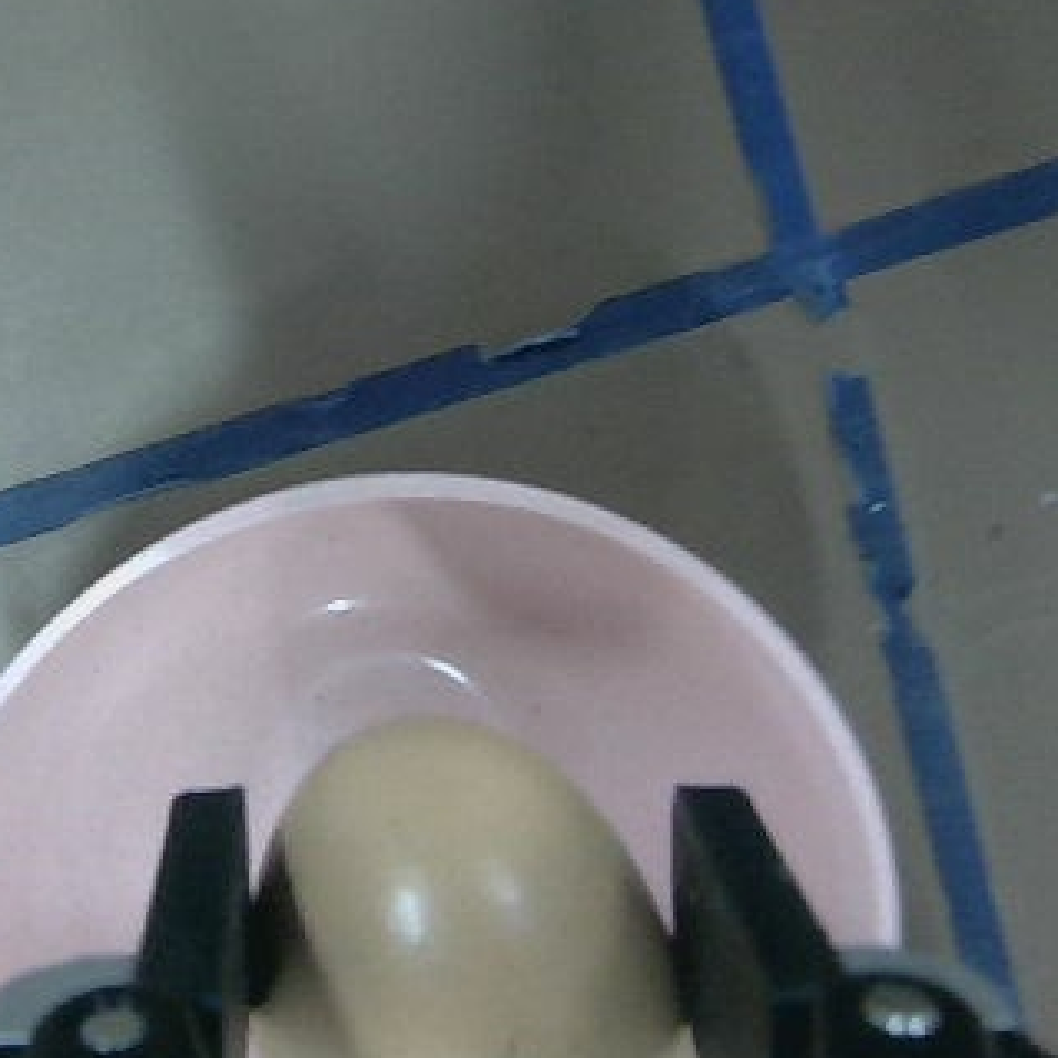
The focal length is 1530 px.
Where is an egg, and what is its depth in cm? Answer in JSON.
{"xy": [459, 926], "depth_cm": 14.6}
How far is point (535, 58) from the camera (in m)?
0.296
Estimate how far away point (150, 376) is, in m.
0.300
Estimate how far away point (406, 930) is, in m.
0.146
